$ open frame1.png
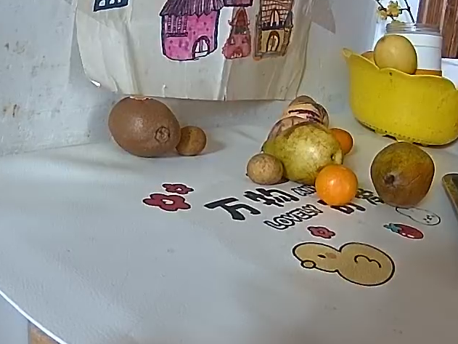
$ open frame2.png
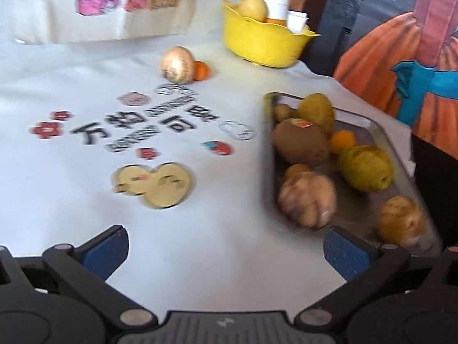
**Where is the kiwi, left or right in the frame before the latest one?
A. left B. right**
A.

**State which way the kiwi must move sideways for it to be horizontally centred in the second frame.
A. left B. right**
A.

